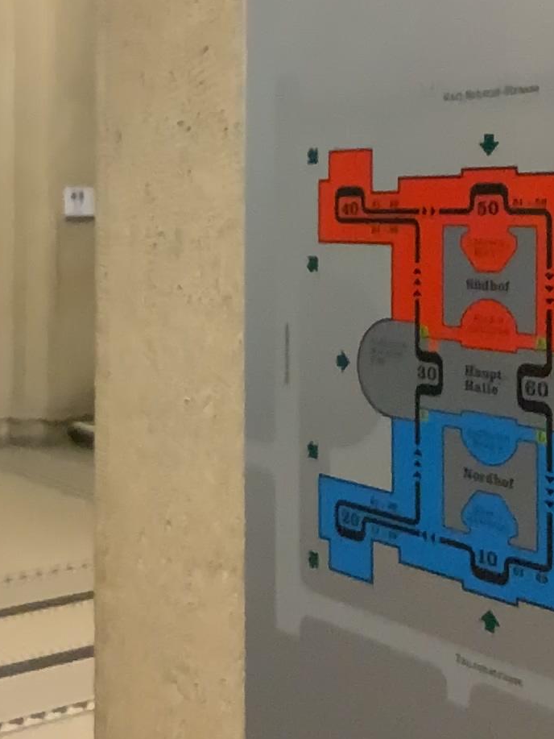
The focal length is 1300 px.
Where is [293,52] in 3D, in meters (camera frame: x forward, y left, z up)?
(0.77, -0.01, 0.19)

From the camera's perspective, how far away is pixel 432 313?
27.6 inches

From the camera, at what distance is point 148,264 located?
36.4 inches

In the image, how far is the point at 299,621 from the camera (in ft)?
2.66

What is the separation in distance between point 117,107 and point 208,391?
0.75ft

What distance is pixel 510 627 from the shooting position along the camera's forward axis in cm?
68

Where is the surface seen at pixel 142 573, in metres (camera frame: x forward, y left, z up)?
(0.96, 0.10, -0.15)

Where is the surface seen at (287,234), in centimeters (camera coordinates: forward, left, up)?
(79, -1, 8)

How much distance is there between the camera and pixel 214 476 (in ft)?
2.92

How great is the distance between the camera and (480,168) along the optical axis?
67 centimetres

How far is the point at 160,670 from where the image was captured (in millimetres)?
957

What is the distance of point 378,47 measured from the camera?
0.72 metres

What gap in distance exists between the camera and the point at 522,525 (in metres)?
0.67
